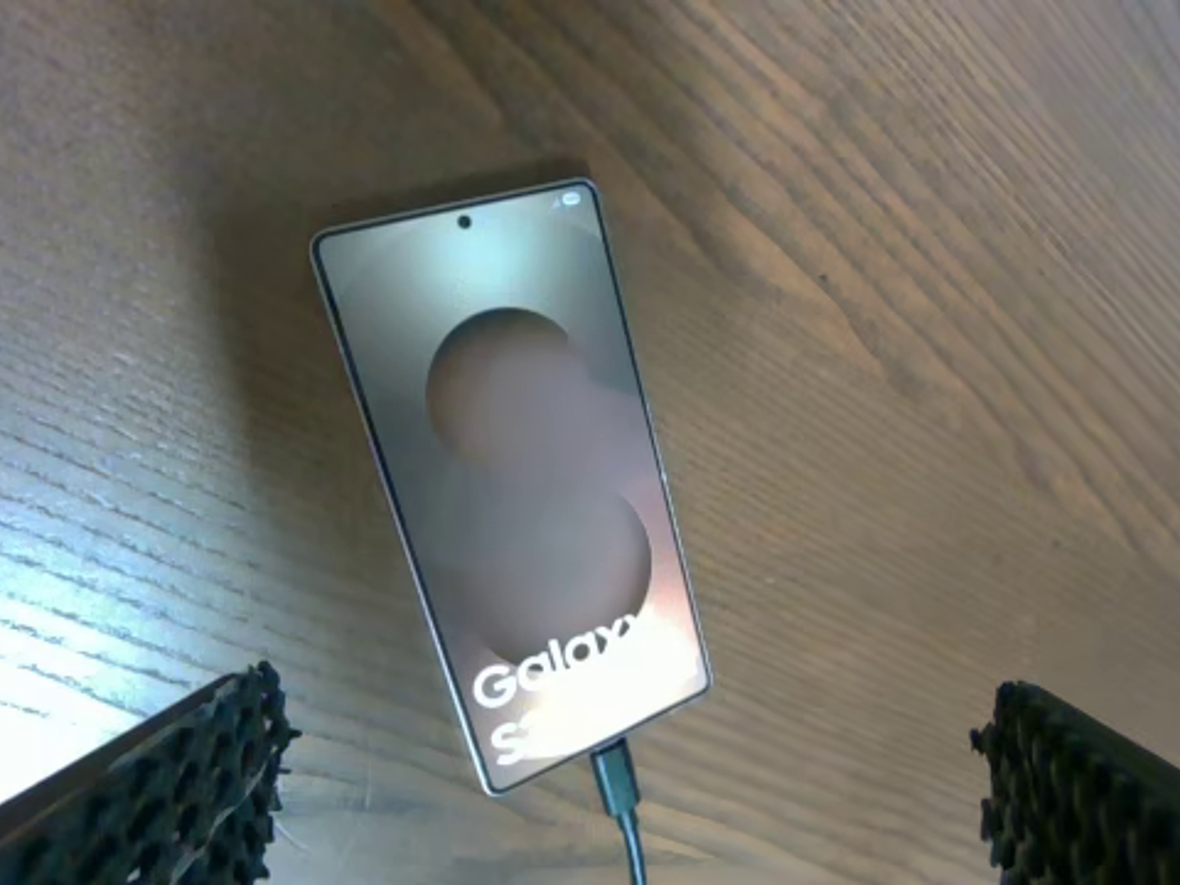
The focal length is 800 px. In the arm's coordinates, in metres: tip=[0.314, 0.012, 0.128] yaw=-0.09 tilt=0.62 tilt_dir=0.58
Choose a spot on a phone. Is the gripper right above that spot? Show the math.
Phone: pixel (475, 303)
Going straight down, the gripper lands at: (405, 534)
Offset right in the picture ≈ 0.019 m
Offset up in the picture ≈ 0.060 m
Picture right, in the arm's axes = (cos(yaw), sin(yaw)) = (cos(-0.09), sin(-0.09)) = (0.996, -0.090)
Picture up, in the arm's axes = (-sin(yaw), cos(yaw)) = (0.090, 0.996)
Move = offset right × picture right + offset up × picture up = 0.019 × (0.996, -0.090) + 0.060 × (0.090, 0.996) = (0.024, 0.058) m
New position = tip + move = (0.314, 0.012) + (0.024, 0.058) = (0.338, 0.070) m
Distance to move = √(0.024² + 0.058²) = 0.063 m
Lined up (within 0.02 m)? 0.063 ≥ 0.02, so no
